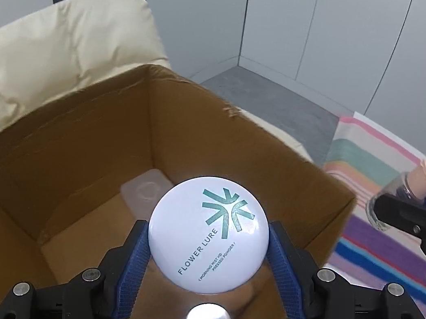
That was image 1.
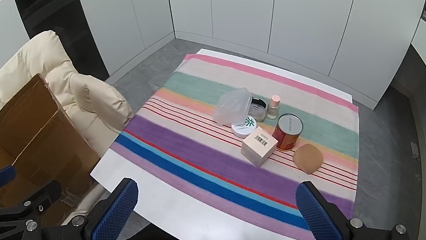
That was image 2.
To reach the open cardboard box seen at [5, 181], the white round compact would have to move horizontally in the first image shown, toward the left.
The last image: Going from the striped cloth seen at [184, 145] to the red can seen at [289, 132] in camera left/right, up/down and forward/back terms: 208 mm right, 30 mm up and 58 mm back.
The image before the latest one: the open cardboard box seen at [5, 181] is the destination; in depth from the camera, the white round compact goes farther
